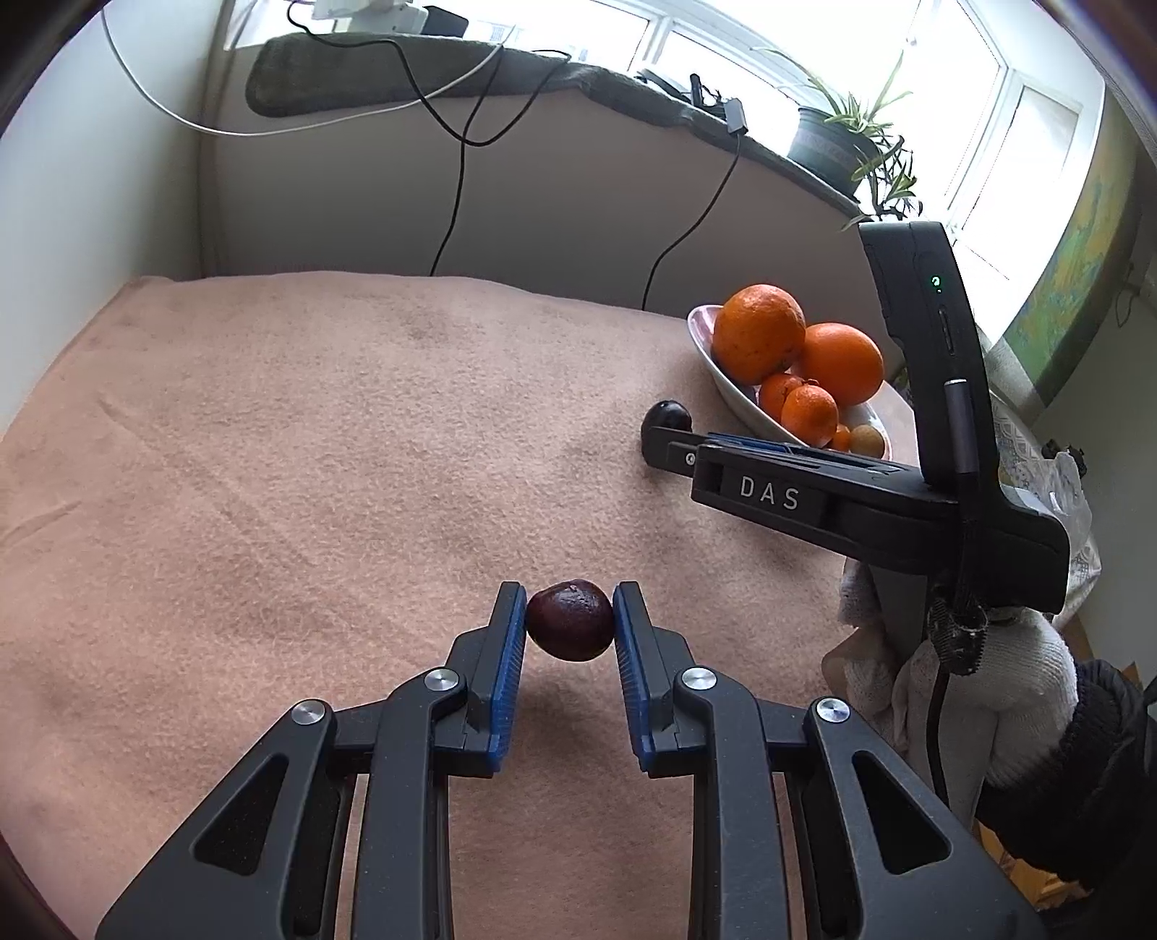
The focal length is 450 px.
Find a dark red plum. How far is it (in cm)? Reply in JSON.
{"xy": [569, 621], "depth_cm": 11.0}
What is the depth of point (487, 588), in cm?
14.8
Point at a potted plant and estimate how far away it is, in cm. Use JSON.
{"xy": [831, 144], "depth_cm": 41.6}
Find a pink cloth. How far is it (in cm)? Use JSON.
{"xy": [325, 448], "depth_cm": 16.3}
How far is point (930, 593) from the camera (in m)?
0.090
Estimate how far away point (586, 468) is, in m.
0.201
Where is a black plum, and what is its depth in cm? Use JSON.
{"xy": [667, 419], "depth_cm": 21.2}
